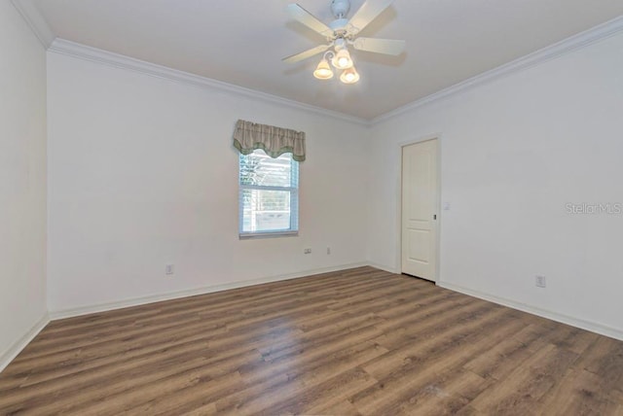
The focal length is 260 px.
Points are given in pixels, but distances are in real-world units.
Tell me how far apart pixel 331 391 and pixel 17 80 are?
3.21 metres

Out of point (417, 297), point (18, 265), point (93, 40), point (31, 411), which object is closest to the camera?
point (31, 411)

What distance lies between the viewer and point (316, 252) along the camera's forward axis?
169 inches

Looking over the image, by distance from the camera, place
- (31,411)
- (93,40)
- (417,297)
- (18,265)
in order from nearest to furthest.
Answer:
(31,411)
(18,265)
(93,40)
(417,297)

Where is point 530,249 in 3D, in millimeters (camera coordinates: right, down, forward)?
(2355, 446, 2822)

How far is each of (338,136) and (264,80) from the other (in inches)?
64.9

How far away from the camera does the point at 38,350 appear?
6.66 feet

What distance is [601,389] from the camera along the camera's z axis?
1.65 m

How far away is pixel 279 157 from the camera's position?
3.94 metres

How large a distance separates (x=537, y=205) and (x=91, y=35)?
4.74 m

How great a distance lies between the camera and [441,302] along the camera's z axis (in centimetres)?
309

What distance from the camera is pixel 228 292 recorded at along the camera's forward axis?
340 cm

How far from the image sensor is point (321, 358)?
1958 millimetres

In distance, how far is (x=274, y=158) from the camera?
3.87 metres

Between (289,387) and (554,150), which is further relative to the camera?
(554,150)

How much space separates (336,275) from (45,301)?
3401 mm

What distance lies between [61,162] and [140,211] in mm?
811

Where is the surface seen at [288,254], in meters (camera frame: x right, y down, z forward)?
(-0.35, 0.71, 4.01)

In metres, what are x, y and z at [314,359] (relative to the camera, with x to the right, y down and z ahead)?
(0.03, 1.13, 1.95)

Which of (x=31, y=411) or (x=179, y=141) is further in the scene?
(x=179, y=141)

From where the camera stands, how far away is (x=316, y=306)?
9.64 feet

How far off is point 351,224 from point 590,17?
3517 mm

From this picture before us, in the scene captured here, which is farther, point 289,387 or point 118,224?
point 118,224
